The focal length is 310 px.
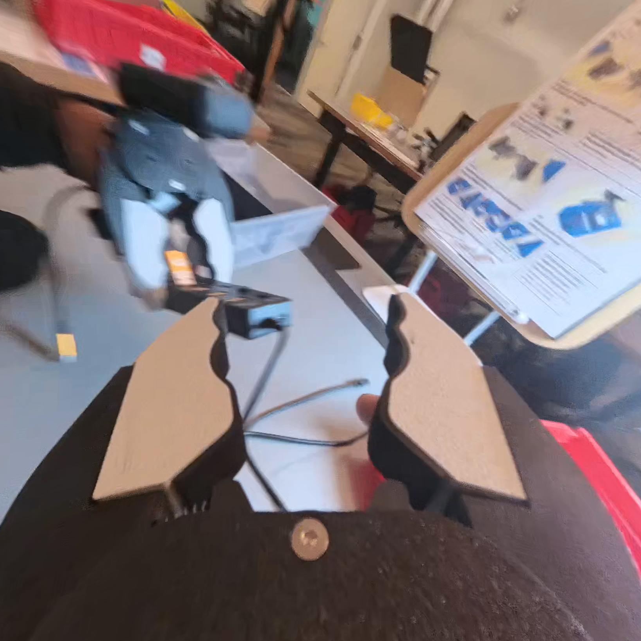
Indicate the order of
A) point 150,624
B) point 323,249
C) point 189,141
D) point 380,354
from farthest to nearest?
point 323,249
point 380,354
point 189,141
point 150,624

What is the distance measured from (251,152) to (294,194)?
0.385 feet

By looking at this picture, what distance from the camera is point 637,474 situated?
1.960 metres

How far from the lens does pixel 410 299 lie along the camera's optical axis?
4.80 inches

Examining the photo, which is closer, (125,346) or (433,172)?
(125,346)

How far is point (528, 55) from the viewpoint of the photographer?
12.075 feet

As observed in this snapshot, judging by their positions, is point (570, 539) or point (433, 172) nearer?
point (570, 539)

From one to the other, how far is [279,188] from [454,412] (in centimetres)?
64.7

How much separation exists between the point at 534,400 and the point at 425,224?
195.6cm

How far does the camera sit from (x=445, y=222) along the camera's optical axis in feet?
1.701

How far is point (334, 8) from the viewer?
4690mm

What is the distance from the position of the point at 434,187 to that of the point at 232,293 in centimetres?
44.3

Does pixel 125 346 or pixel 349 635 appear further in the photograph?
pixel 125 346

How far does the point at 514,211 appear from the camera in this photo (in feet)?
1.551

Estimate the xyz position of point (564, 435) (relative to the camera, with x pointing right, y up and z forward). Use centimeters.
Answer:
(30.9, -14.5, 41.3)

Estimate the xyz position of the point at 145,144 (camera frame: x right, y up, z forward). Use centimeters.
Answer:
(-12.6, 12.7, 22.0)

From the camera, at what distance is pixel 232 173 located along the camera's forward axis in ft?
2.012

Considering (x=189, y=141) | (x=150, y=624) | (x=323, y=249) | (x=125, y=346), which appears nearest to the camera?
(x=150, y=624)

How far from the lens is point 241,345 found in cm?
39.7

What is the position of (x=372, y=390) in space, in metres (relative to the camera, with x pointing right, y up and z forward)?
(0.072, -0.096, 0.445)

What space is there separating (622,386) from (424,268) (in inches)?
77.02

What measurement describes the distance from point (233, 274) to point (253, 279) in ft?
0.105

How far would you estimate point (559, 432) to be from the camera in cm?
40.7
